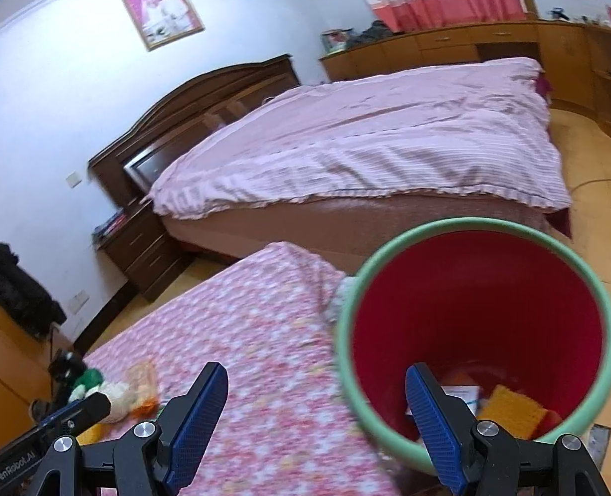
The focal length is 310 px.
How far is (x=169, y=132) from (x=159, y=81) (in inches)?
18.10

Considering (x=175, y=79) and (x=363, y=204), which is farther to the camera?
(x=175, y=79)

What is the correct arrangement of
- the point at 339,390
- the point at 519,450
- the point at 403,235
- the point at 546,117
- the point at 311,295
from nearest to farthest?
1. the point at 519,450
2. the point at 339,390
3. the point at 403,235
4. the point at 311,295
5. the point at 546,117

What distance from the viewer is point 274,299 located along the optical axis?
1.188 feet

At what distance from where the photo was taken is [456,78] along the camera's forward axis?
1.209 metres

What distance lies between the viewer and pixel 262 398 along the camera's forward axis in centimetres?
25.7

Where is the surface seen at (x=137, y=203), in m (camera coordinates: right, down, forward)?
(-1.112, -0.326, 1.832)

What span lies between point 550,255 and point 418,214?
0.417 meters

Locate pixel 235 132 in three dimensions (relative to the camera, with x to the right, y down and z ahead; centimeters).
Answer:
(-47.4, -78.8, 194.9)

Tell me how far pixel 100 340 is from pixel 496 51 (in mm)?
3828

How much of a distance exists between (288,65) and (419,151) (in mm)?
2643

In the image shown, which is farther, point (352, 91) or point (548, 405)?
point (352, 91)

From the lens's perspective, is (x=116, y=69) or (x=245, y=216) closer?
(x=245, y=216)

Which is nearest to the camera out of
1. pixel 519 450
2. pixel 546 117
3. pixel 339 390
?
pixel 519 450

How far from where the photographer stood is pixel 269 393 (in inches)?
10.12

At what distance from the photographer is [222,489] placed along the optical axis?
0.634 ft

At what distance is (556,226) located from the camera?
0.513 m

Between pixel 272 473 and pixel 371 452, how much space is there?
8.1 centimetres

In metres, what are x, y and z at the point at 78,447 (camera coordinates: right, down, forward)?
(-0.069, 0.056, 0.058)

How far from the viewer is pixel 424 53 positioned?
228.9 centimetres

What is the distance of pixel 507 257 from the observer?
27.1cm

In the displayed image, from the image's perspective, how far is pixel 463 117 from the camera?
2.280 ft

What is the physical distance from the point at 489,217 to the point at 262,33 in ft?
9.697
